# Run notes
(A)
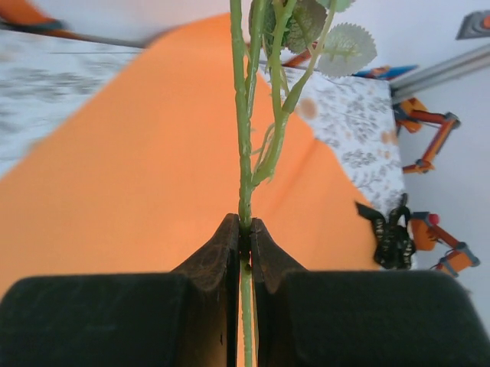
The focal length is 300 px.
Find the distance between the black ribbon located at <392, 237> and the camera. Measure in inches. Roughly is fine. 23
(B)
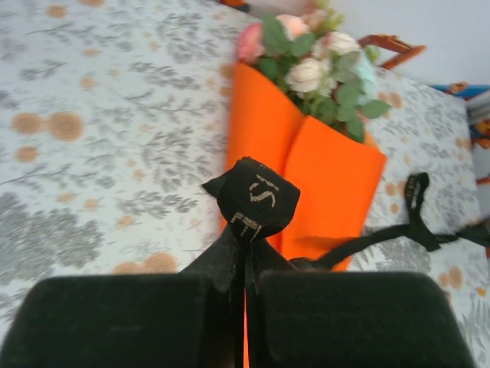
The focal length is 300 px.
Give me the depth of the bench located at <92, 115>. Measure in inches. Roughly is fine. 16
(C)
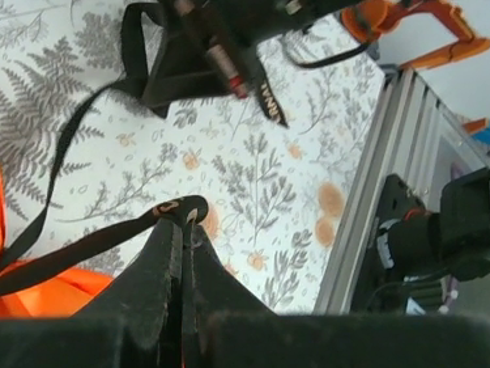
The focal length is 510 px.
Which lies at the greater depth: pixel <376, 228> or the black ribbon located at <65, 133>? pixel <376, 228>
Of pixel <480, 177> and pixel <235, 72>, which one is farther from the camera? pixel <480, 177>
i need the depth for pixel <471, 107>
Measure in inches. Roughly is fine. 32
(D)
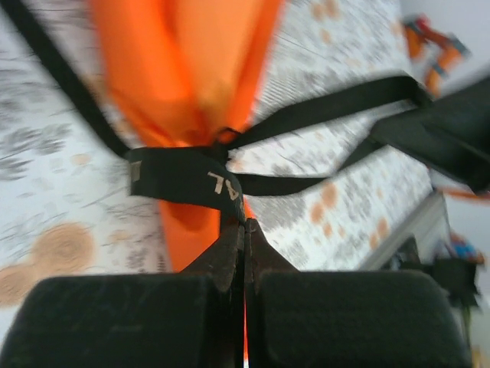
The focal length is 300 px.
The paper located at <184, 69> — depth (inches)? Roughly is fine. 10
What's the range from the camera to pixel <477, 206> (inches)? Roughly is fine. 29
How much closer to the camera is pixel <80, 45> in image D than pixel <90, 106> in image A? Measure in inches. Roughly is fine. 3
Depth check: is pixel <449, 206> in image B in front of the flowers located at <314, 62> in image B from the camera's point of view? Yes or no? no
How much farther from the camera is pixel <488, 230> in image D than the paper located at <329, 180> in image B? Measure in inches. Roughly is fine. 10
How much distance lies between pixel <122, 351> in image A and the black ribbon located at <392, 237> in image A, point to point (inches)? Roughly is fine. 25
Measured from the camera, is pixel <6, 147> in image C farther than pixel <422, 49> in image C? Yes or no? no
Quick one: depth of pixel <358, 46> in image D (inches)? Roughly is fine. 21
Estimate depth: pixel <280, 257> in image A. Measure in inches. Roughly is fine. 4
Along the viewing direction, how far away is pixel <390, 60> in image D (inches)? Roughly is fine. 24
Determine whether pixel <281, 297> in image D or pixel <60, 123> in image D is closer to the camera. pixel <281, 297> in image D
